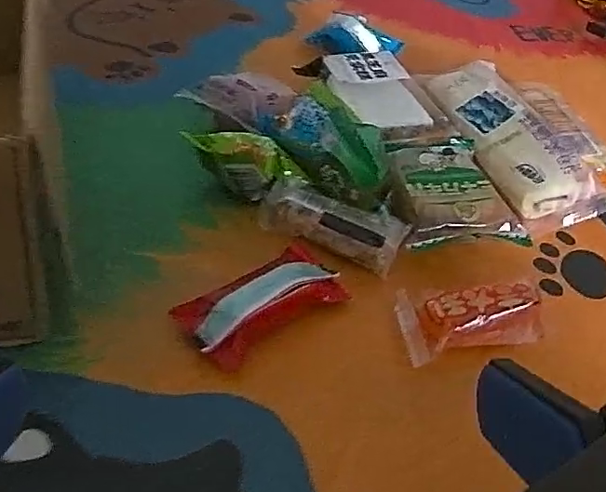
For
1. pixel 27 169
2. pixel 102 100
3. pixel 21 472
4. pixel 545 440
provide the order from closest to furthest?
pixel 545 440 → pixel 27 169 → pixel 21 472 → pixel 102 100

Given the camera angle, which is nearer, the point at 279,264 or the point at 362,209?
the point at 279,264

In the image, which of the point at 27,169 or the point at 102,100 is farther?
the point at 102,100

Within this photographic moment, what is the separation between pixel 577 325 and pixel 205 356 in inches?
7.01

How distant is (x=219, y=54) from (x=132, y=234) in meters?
0.178

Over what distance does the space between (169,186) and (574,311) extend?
8.26 inches

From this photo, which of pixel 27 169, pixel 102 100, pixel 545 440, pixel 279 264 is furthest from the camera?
pixel 102 100

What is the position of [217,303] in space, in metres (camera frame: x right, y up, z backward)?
(-0.033, -0.023, -0.269)

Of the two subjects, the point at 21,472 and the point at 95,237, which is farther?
the point at 95,237

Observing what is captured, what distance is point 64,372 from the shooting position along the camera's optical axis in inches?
9.79

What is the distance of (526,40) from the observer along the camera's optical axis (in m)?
0.548

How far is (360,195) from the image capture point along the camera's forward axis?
31.7cm

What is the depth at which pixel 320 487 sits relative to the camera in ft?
0.774

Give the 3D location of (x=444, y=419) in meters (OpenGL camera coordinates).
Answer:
(0.056, -0.069, -0.265)

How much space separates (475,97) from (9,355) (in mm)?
299

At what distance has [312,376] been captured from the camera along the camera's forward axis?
27.0cm

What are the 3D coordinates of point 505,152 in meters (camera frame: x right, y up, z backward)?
(0.114, 0.051, -0.374)

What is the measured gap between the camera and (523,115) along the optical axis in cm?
38.4

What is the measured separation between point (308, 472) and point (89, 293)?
11.6 centimetres

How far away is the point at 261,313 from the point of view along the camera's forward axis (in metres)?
0.267

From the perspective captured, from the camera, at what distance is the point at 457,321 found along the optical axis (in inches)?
10.84

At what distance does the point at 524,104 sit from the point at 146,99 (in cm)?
22.2

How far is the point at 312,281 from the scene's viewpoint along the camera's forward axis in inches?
11.25
